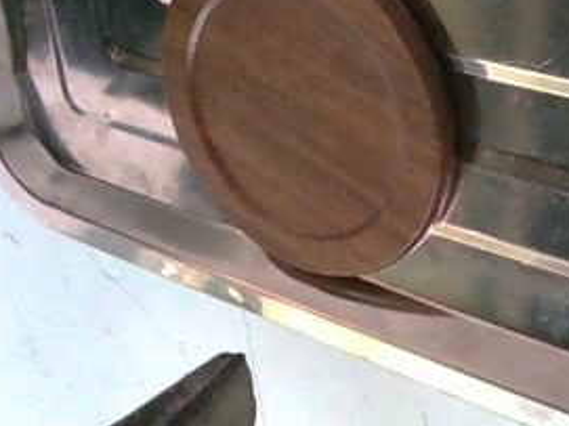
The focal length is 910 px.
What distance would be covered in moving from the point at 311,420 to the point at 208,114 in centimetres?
10.7

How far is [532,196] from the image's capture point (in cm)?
20.5

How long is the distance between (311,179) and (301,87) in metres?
0.025

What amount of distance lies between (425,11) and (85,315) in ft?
0.676

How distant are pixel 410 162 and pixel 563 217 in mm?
38

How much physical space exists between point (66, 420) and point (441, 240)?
23.8cm

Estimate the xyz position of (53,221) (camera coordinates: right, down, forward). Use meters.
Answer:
(-0.076, 0.003, 0.323)

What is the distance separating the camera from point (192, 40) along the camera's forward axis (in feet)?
0.804

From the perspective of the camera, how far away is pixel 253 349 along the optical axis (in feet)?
0.983

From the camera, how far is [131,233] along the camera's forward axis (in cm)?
30.1

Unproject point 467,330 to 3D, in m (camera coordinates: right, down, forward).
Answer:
(0.048, 0.031, 0.233)

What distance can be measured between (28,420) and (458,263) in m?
0.271

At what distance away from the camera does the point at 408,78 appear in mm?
204

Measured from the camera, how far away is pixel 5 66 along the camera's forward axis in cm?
31.6

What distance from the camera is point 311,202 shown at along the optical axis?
0.241 meters

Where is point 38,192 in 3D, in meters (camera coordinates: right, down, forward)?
(-0.081, -0.006, 0.324)

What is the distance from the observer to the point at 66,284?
1.175ft

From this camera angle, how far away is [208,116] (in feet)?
0.832
